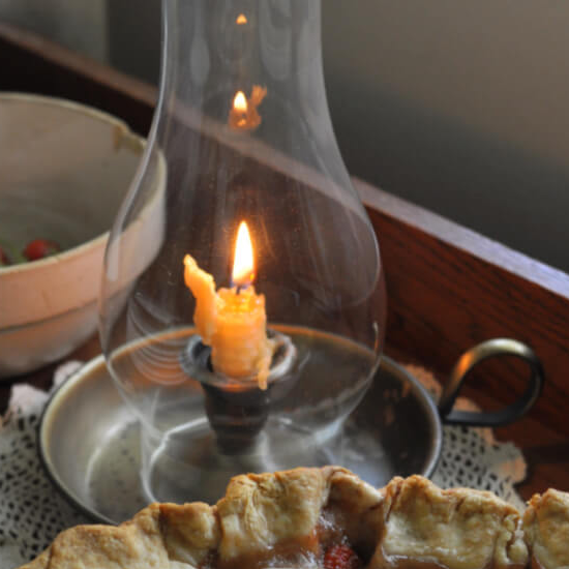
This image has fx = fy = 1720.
Q1. What's the range from the camera to the white lace doily?
Options: 727 mm | 1037 mm
A1. 727 mm

Q2. What depth does the camera see the candle flame at pixel (x=243, y=257) at?
Options: 367 mm | 676 mm
A2. 676 mm

Q3. I'm curious how wide the candle holder socket is.
Options: 70 mm | 44 mm | 113 mm | 27 mm
A3. 44 mm

Q4. From this vantage point, how far off is the lamp handle?
Options: 1558 mm | 718 mm
A4. 718 mm

Q5. What would the candle at pixel (x=232, y=316) measure tip to tip?
Options: 95 mm | 42 mm | 28 mm | 63 mm
A5. 63 mm

Q6. Estimate the distance that separates the white lace doily at pixel (x=47, y=514) and the candle flame at pixel (x=243, y=257).
Options: 278 mm | 141 mm
A6. 141 mm

